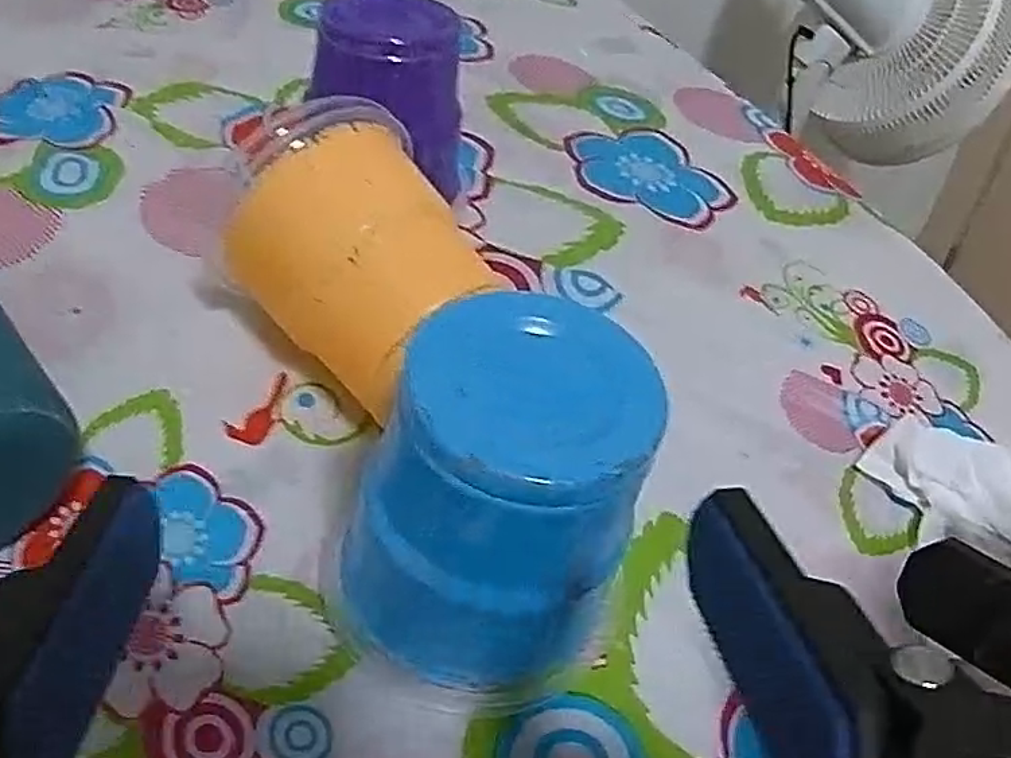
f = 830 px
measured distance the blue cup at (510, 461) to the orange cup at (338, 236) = 10 cm.
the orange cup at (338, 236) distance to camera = 23 cm.
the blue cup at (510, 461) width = 5 cm.
